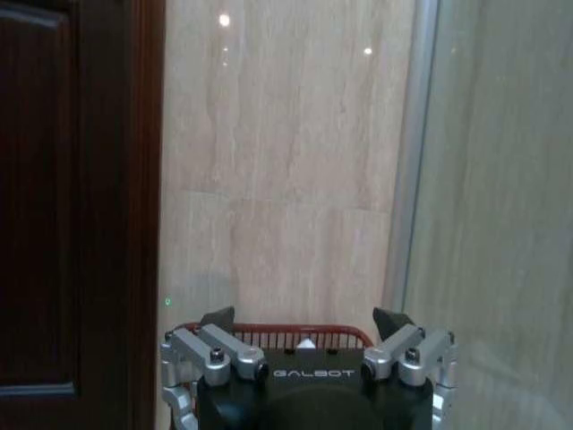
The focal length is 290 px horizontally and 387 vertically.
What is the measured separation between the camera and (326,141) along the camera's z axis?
603 millimetres

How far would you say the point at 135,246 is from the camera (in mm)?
544

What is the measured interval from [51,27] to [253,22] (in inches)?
16.17

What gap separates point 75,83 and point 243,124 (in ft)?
1.185

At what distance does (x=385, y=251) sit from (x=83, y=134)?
68.1 cm

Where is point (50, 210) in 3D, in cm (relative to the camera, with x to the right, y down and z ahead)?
(-51.8, -1.4, 61.6)

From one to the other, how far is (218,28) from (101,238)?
0.426 meters

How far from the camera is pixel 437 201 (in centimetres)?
63.1

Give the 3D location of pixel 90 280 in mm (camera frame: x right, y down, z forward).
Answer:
(-452, 103, 647)

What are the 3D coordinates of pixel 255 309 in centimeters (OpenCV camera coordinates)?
(-7.6, 14.3, 61.6)

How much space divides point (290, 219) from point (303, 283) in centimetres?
11.0

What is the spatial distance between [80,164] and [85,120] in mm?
71

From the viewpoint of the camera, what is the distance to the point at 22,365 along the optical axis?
64.6cm

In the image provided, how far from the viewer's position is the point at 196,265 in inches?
22.99

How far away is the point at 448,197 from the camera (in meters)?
0.629

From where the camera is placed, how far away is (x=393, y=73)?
2.003ft

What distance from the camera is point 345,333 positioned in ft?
2.081

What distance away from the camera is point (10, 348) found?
25.05 inches
